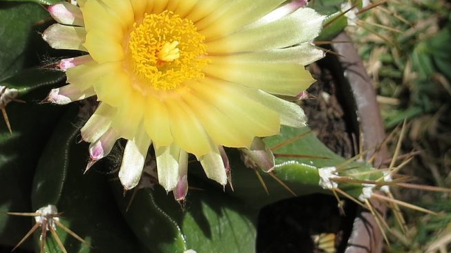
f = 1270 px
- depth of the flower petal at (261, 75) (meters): 0.361
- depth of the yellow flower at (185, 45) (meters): 0.377
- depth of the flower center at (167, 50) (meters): 0.369
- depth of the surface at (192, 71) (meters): 0.374
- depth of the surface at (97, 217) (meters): 0.407
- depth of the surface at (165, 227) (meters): 0.384
